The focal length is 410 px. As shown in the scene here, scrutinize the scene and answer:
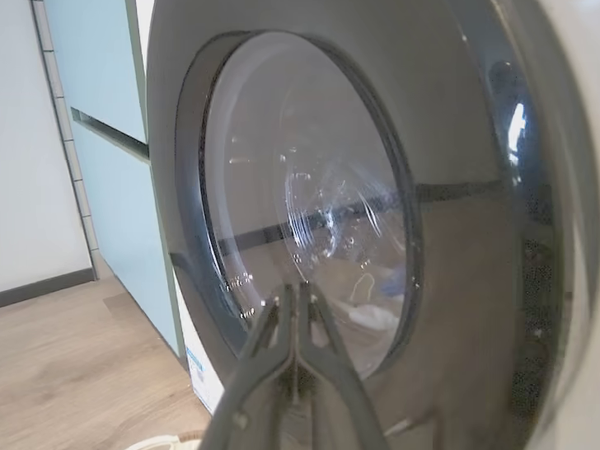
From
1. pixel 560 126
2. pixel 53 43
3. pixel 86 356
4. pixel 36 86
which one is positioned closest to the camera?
pixel 560 126

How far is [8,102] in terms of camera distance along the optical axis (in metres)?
1.128

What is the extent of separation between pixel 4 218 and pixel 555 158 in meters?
1.463

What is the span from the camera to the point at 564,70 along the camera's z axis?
15.2 centimetres

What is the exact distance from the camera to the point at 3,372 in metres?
0.797

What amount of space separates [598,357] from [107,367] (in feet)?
2.945

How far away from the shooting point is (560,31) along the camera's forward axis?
15.2 cm

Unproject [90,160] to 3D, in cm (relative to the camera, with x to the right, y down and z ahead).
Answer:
(-56.9, -17.4, 108.9)

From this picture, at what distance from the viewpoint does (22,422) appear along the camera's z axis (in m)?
0.695

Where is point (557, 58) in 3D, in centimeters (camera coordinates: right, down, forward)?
(9.6, -6.3, 15.1)

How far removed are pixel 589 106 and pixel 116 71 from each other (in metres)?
0.703

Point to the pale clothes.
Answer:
(371, 315)

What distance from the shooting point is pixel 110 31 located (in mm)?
654

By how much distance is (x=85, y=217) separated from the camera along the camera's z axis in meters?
1.332

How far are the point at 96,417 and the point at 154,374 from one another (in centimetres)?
13.9

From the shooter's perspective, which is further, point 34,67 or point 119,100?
point 34,67

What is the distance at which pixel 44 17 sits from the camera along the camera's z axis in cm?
109.4

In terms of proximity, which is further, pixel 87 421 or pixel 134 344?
pixel 134 344
